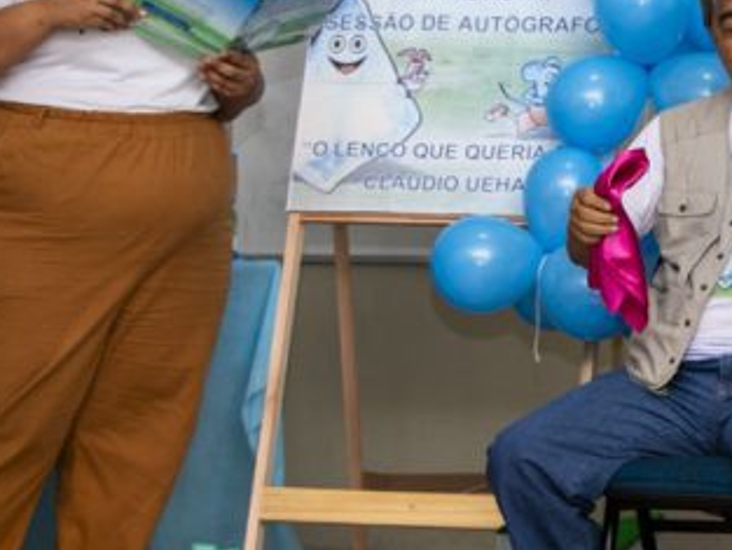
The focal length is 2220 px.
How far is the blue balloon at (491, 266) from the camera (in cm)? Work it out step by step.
Opposite edges: (428, 263), (540, 263)
Actual size ≈ 19.3 cm
Size in pixels = 540 - 428 = 112 px
Distance from the camera = focal length × actual size / size in pixels = 2220 × 19.3 / 112 = 382.6 cm
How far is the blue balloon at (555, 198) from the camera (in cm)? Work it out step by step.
Opposite edges: (590, 152), (543, 250)
Actual size ≈ 18.7 cm
Size in pixels = √((590 - 543)² + (250 - 152)²) = 109 px
Distance from the camera = focal length × actual size / size in pixels = 2220 × 18.7 / 109 = 380.9 cm
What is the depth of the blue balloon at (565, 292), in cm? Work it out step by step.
Opposite edges: (532, 285), (627, 332)
Actual size ≈ 18.1 cm
Size in pixels = √((627 - 532)² + (332 - 285)²) = 106 px
Distance from the camera = focal length × actual size / size in pixels = 2220 × 18.1 / 106 = 379.1 cm
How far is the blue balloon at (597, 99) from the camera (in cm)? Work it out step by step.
Opposite edges: (546, 105), (648, 105)
Actual size ≈ 17.6 cm
Size in pixels = 648 - 546 = 102 px
Distance from the camera = focal length × actual size / size in pixels = 2220 × 17.6 / 102 = 383.1 cm
